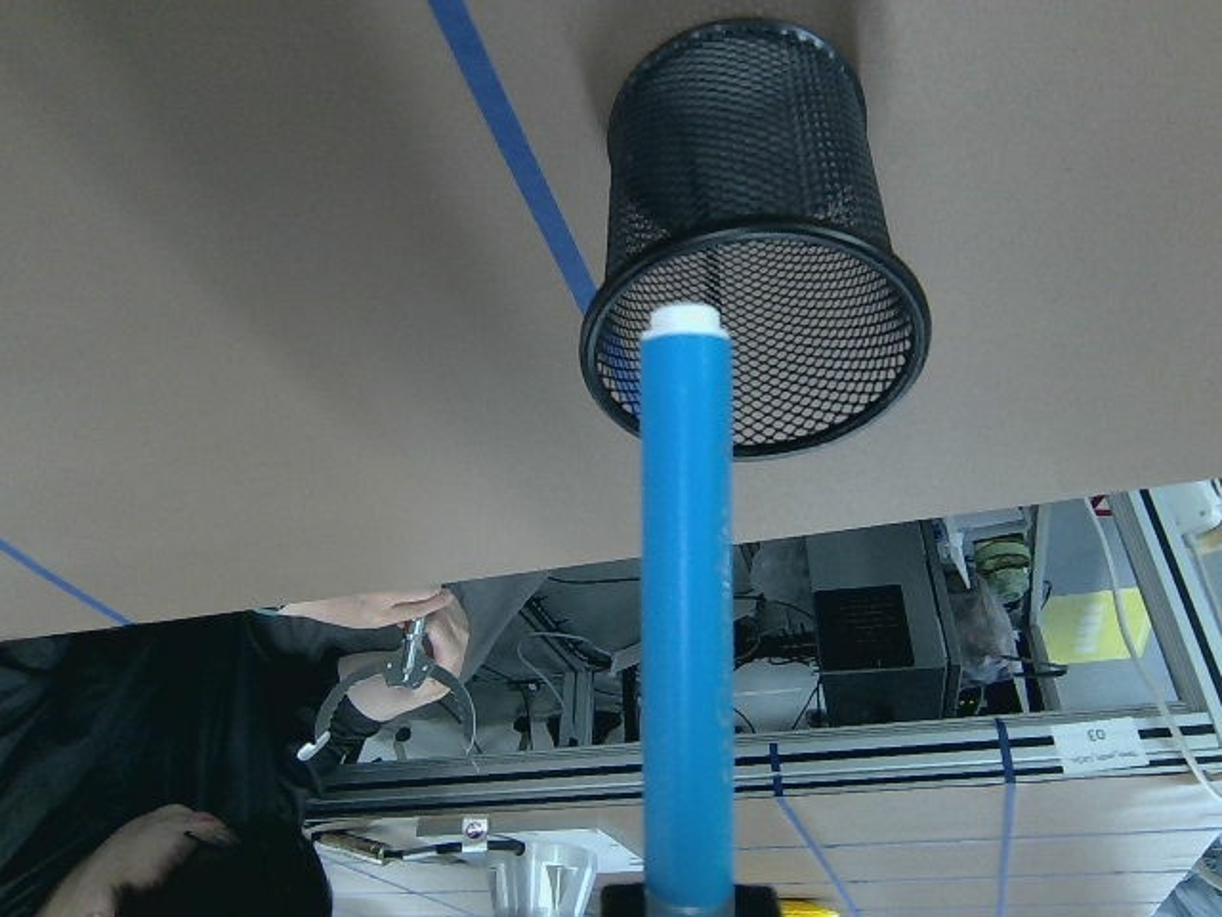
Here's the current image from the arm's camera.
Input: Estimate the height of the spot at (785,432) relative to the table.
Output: About 0.090m
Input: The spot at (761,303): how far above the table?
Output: About 0.045m
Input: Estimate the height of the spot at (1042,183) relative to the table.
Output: About 0.000m
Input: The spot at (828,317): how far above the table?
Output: About 0.062m
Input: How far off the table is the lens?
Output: About 0.252m
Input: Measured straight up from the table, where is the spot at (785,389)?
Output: About 0.075m
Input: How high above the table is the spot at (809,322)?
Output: About 0.058m
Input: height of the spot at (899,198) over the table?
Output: About 0.000m
